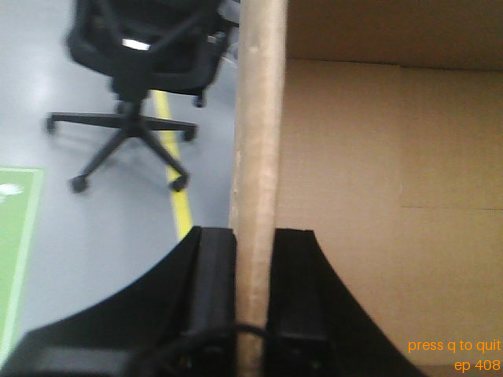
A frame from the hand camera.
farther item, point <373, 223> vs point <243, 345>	Point <373, 223>
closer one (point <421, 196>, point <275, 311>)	Point <275, 311>
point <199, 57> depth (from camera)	112.3 cm
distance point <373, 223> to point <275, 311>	24.2 cm
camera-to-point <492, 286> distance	31.8 cm
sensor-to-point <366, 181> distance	30.9 cm
